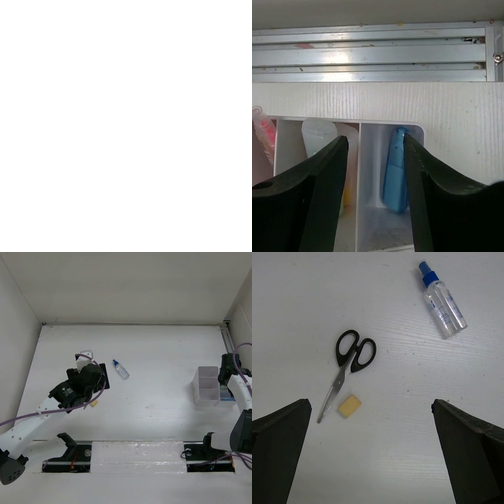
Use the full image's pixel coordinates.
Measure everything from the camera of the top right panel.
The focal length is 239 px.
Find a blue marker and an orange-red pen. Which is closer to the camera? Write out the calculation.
Blue marker: at (396, 171), depth ≈ 23.7 cm
Orange-red pen: at (263, 131), depth ≈ 14.8 cm
Depths: 14.8 < 23.7
Closer: orange-red pen
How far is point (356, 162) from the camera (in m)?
0.175
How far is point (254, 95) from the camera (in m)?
0.278
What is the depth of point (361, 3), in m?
0.250
